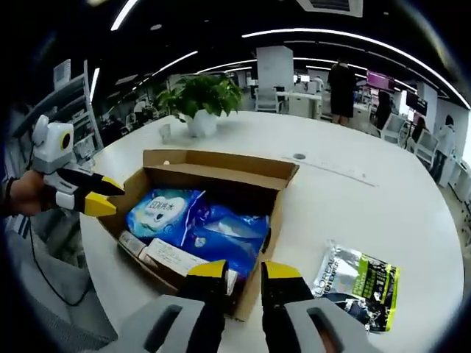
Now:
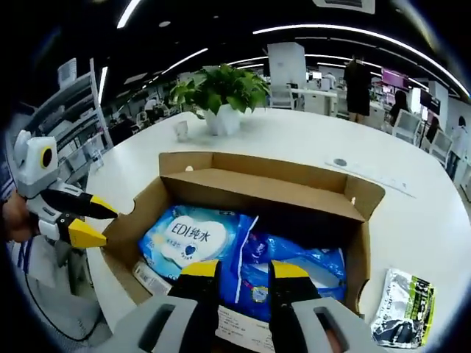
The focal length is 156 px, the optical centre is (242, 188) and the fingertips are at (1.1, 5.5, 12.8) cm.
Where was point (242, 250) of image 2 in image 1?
[191, 213]
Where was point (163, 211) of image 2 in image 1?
[145, 194]
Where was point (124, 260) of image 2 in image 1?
[113, 230]
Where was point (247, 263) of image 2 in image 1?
[197, 225]
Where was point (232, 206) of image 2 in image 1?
[193, 186]
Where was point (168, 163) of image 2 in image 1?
[150, 158]
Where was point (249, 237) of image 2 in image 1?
[201, 207]
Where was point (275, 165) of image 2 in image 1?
[234, 159]
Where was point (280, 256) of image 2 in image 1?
[216, 217]
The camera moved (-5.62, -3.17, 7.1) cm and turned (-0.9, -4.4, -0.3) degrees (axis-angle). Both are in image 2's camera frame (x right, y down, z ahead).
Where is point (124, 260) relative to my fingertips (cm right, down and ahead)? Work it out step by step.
In image 1: (113, 230)
Lens distortion: too large to triangulate
Depth by eye: about 16.4 cm
Right of the camera: about -17.7 cm
Down from the camera: about 10.7 cm
From the fingertips = (right, down, depth) - fingertips = (-17.7, 10.7, 16.4) - (1.1, 5.5, 12.8) = (-18.8, 5.2, 3.6) cm
If I closed now, would that point be between the fingertips? no
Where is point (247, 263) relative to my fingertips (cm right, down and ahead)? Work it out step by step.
In image 1: (197, 225)
Lens distortion: too large to triangulate
Depth by eye: about 15.0 cm
Right of the camera: about 0.5 cm
Down from the camera: about 7.8 cm
From the fingertips = (right, down, depth) - fingertips = (0.5, 7.8, 15.0) - (1.1, 5.5, 12.8) = (-0.6, 2.3, 2.2) cm
If I closed now, would that point be between the fingertips? no
